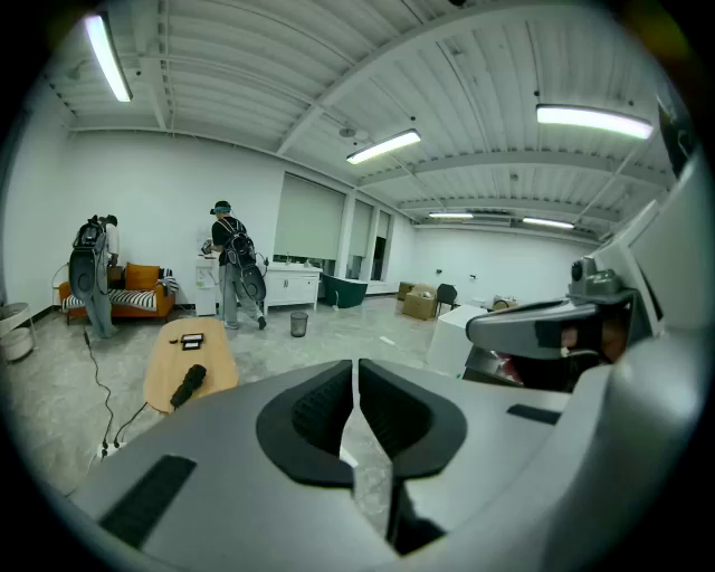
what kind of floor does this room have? a shiny grey, marble-look floor
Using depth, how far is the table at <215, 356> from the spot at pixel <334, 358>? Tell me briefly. Close to 114 centimeters.
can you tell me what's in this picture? a fisheye view past a gripper's black jaws shows a big white room with two people wearing backpack-like gear, a sofa, a wooden table, a white cabinet and some boxes.
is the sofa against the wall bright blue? no, the sofa is orange.
